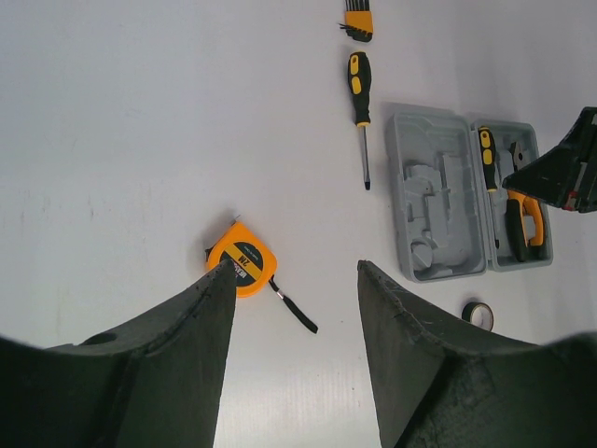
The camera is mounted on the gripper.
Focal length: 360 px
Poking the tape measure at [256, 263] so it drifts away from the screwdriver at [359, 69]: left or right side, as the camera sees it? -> right
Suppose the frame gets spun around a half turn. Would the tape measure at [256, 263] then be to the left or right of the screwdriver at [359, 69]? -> right
